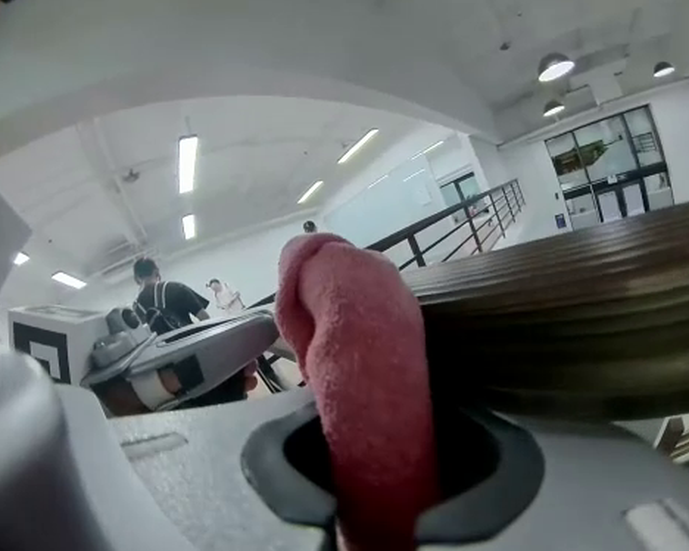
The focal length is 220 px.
The spot at column 401, row 72 is how far from the camera? Use m. Tell me briefly.
=> Depth: 1.68 m.
How much further from the lens than the spot at column 370, row 407 is the spot at column 548, row 227? Use m. Tell me briefly.
=> Around 4.54 m deeper.
What's the distance to the spot at column 265, row 273 from the camera position? Use m. Tell me briefly.
=> The depth is 6.35 m.
Estimate the camera's range to the spot at column 220, row 153. Use m. Tell me briefly.
=> Approximately 3.61 m.
Estimate how far from the lens the spot at column 486, row 164 is. Use m. Tell me briefly.
=> Approximately 3.54 m.
